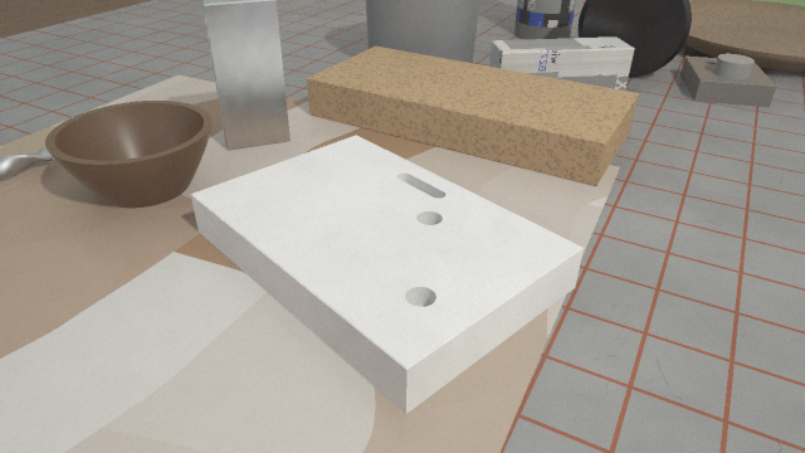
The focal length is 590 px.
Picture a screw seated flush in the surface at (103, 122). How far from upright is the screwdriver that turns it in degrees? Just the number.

68

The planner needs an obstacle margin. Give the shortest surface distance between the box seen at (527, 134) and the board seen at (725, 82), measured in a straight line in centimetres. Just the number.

9

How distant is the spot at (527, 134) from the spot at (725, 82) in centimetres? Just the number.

20

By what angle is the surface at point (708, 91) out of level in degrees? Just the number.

90

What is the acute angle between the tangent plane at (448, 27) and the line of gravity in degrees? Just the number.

2

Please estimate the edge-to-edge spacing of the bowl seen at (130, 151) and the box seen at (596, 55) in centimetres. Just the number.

22

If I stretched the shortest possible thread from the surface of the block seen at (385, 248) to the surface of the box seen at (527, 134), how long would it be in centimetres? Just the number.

5

